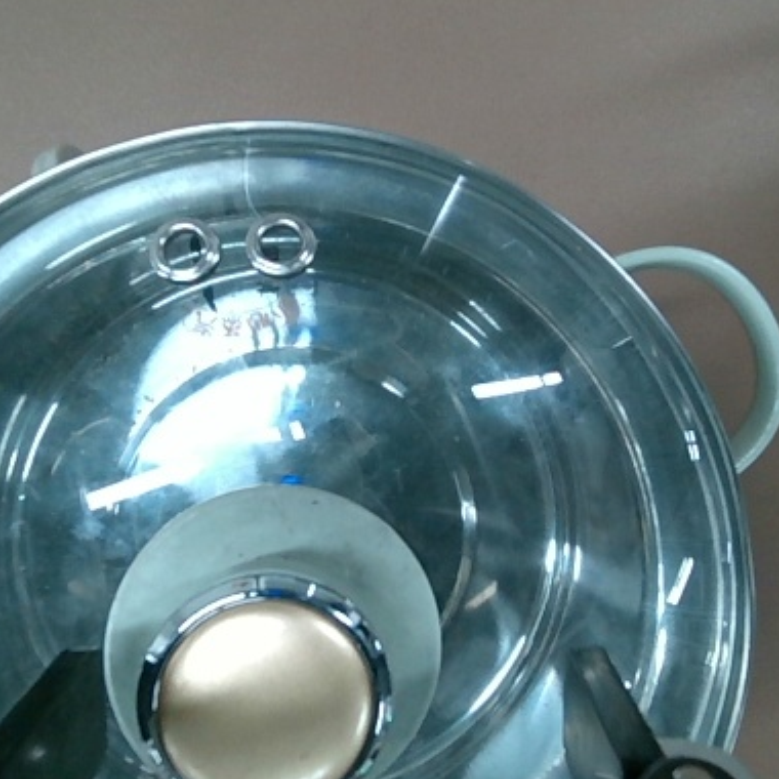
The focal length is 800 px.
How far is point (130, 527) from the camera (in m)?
0.232
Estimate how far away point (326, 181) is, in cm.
20.3
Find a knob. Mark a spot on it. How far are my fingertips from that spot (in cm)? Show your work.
Where the fingertips would meet: at (335, 665), depth: about 16.4 cm
Knob: at (267, 704), depth: about 13.8 cm
Ahead = object depth - fingertip depth = 13.8 - 16.4 = -2.6 cm
Right of the fingertips: about -1.0 cm
Down from the fingertips: about -0.3 cm
Total distance = sqrt(ahead^2 + right^2 + down^2) = sqrt((-2.6)^2 + (-1.0)^2 + (-0.3)^2) = 2.8 cm
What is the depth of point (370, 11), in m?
0.330
